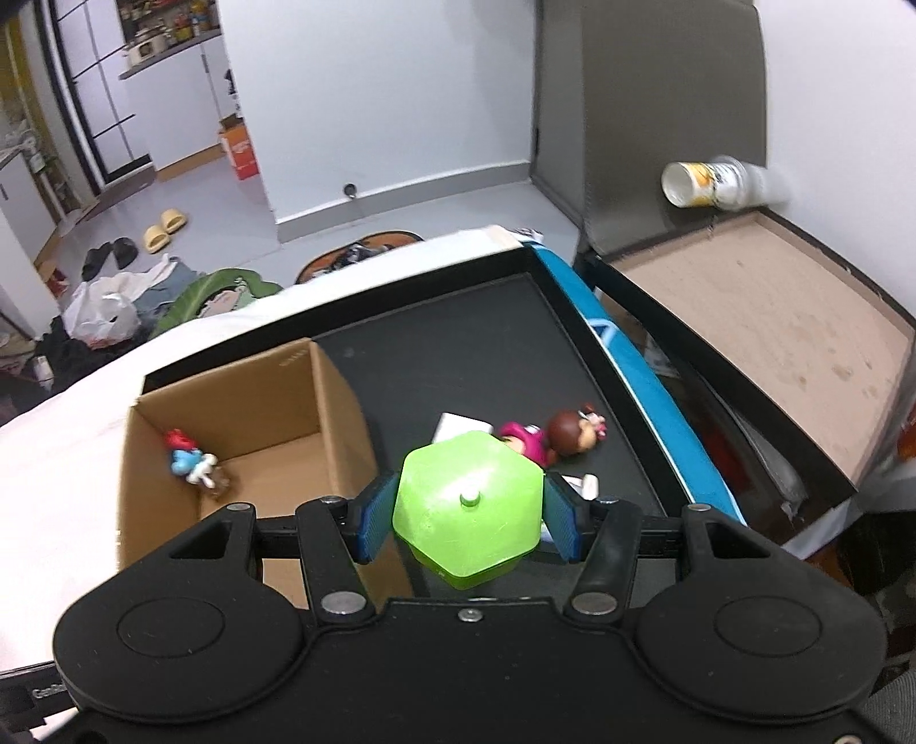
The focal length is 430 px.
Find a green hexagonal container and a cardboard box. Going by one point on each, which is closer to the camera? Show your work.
Green hexagonal container: pixel (469, 497), depth ~ 12.8 cm
Cardboard box: pixel (233, 135), depth ~ 145.7 cm
Depths: 12.8 < 145.7
Closer: green hexagonal container
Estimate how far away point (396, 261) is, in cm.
44.8
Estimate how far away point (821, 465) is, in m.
0.256
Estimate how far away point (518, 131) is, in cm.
130.5
